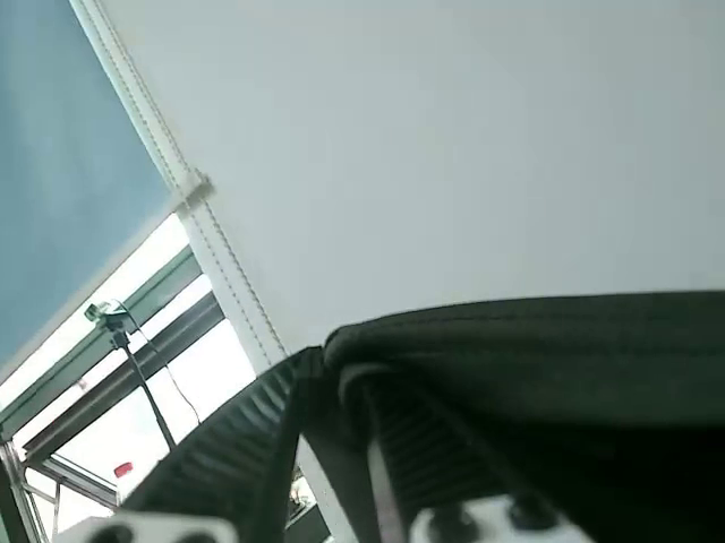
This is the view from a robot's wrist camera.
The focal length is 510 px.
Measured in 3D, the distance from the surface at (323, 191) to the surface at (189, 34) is 12.8 inches.
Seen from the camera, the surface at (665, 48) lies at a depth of 20.6 inches.
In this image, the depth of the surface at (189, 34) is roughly 29.5 inches.
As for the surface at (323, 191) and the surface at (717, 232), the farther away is the surface at (323, 191).
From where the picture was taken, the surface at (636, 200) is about 21.0 inches away.
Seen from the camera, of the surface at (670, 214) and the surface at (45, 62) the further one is the surface at (45, 62).
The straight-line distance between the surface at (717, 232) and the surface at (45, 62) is 53.2 inches.
